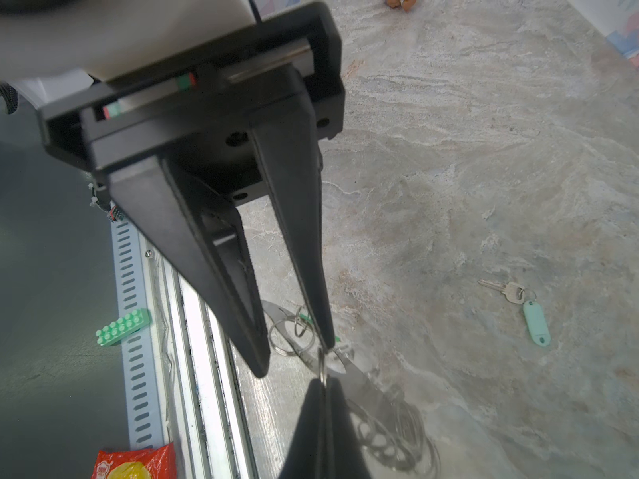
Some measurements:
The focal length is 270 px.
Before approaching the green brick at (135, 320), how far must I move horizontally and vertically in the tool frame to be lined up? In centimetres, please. 24.7 centimetres left and 15.1 centimetres down.
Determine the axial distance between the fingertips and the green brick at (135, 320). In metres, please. About 0.199 metres.
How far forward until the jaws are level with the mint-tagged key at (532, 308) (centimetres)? About 19.8 centimetres.
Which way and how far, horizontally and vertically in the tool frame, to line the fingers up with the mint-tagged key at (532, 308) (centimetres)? 24.8 centimetres right and 12.9 centimetres down.
